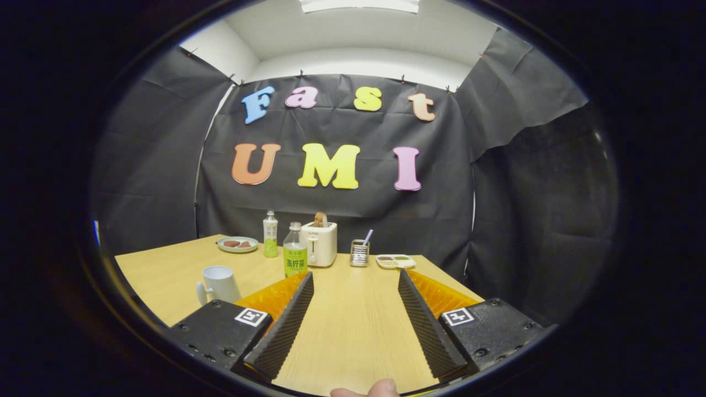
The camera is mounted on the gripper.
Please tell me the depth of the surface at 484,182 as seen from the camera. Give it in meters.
0.85 m
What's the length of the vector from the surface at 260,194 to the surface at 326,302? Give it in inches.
31 in
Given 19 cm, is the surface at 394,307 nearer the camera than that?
Nope
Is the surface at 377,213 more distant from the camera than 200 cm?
Nope
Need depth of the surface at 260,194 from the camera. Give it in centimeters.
90 cm
